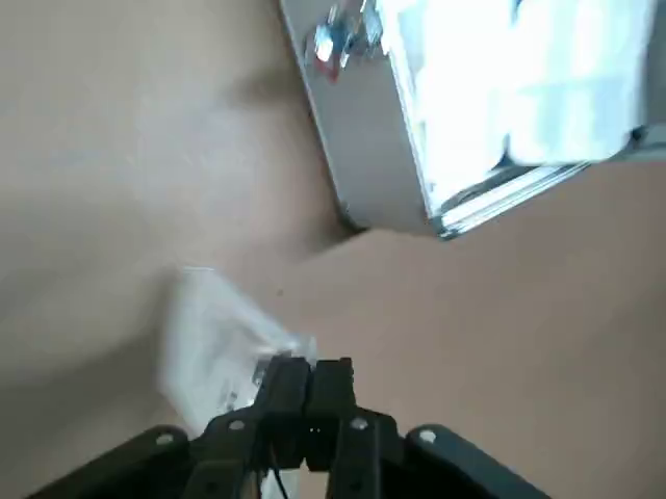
Looking through the camera, the point at 149,455 is about 9.0 centimetres away.
The camera is separated from the point at 479,72 by 26.7 centimetres.
The range from the camera to the point at 177,312 is 28.5 centimetres.
Checking the point at 321,186 against the point at 470,385, the one with less depth is the point at 321,186.
The camera sees the point at 639,129 at a depth of 25.9 centimetres.
Along the camera's viewing axis, the point at 549,179 is 28.0 centimetres out.
